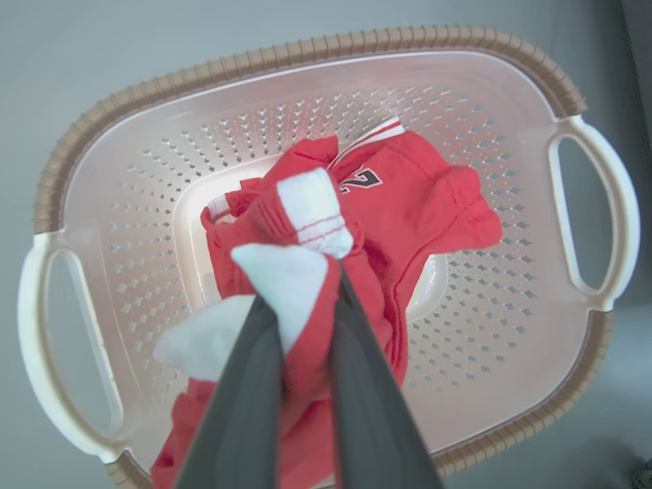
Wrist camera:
basket position in the image ... (316, 51)
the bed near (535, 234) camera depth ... Not in frame
